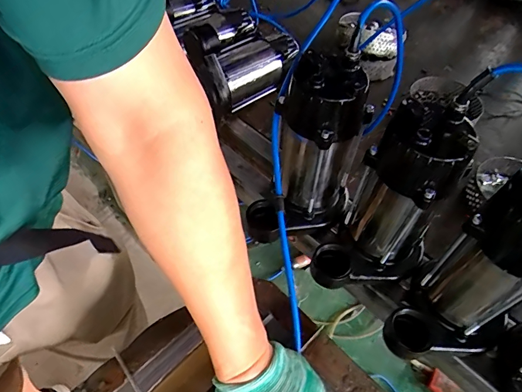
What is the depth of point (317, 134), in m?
0.449
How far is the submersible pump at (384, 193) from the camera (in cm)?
46.5
